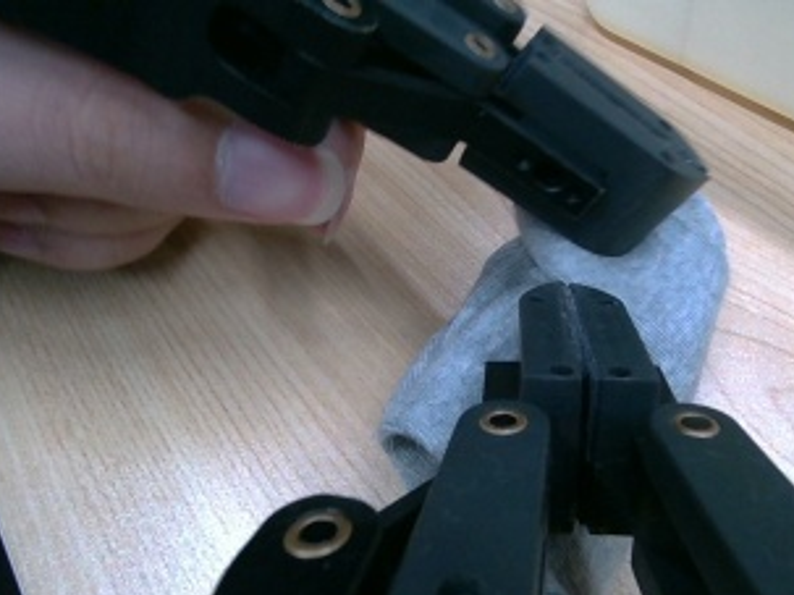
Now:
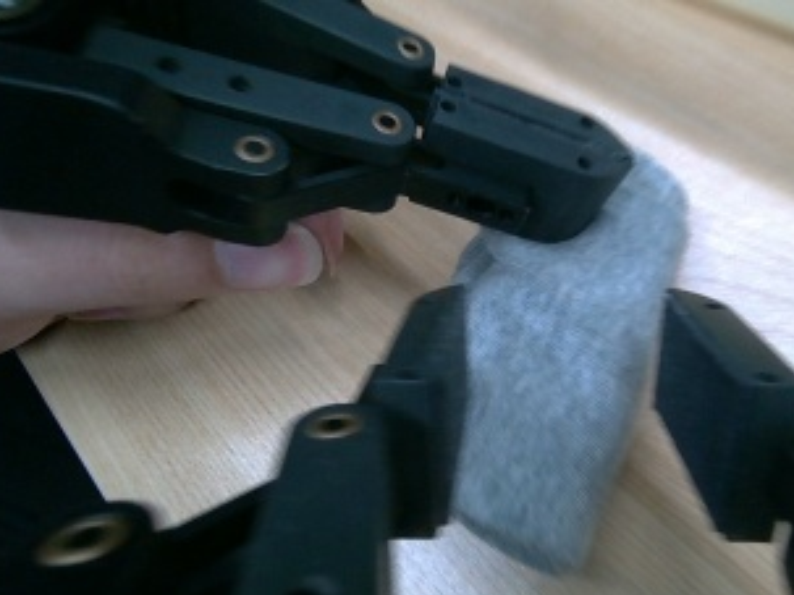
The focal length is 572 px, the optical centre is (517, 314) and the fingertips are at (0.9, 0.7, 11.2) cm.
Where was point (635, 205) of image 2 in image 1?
[689, 240]
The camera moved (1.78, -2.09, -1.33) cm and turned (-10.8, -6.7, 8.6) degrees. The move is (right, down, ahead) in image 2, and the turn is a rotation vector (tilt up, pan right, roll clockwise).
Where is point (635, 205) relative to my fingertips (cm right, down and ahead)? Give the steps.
In image 1: (689, 240)
Lens distortion: small
Without the rotation = (689, 240) rotated by (10.8, 6.7, -8.6) degrees = (753, 87)
Parallax in x = 753 − 635 = 118 px
Pixels from centre = 753 − 517 = 236 px
Depth = (focal length × move right − pixels from centre × move ahead) / parallax = (572 × 1.78 − 236 × (-1.33)) / 118 = (1018.16 − (-313.88)) / 118 = 1332.04 / 118 = 11.3 cm
Right of the camera = (x − centre x) × depth / focal length = (635 − 517) × 11.3 / 572 = 2.3 cm
Down from the camera = (y − centre y) × depth / focal length = (205 − 314) × 11.3 / 572 = -2.2 cm
Offset = (right, down, depth) − fingertips = (2.3, -2.2, 11.3) − (0.9, 0.7, 11.2) = (1.4, -2.9, 0.1) cm
Would closing now pinch that exact spot? no
